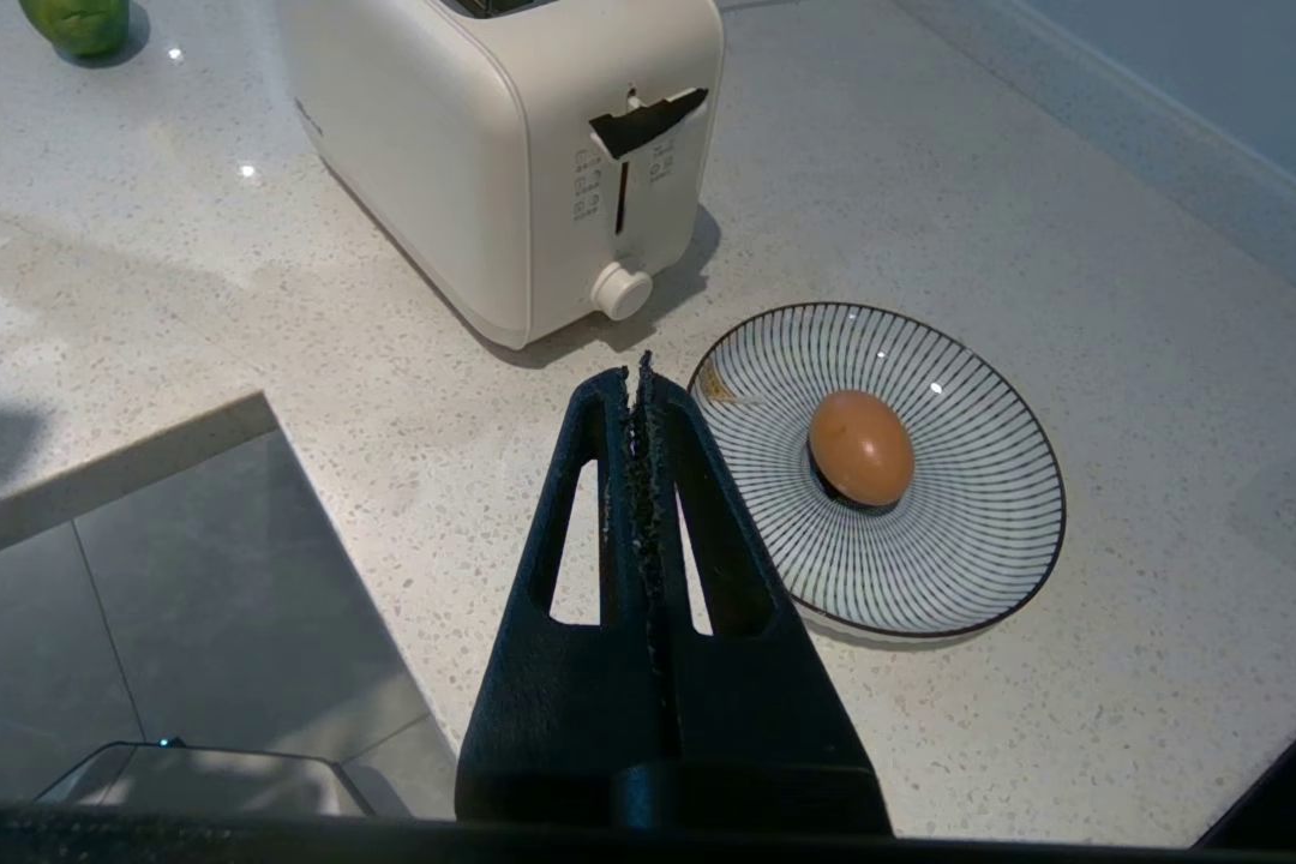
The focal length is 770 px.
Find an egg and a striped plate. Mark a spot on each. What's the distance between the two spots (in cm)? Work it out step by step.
Egg: at (857, 436), depth ~ 36.0 cm
Striped plate: at (911, 571), depth ~ 36.0 cm
Offset in the image plane ~ 6.8 cm
Depth offset = 36.0 - 36.0 = 0.0 cm
Total distance = sqrt(offset in the image plane**2 + depth offset**2) = sqrt(6.8**2 + 0.0**2) = 6.8 cm
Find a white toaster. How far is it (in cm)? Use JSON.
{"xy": [510, 115], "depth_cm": 28.7}
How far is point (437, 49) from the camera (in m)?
0.295
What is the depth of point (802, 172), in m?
0.523
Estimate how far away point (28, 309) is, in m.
0.412
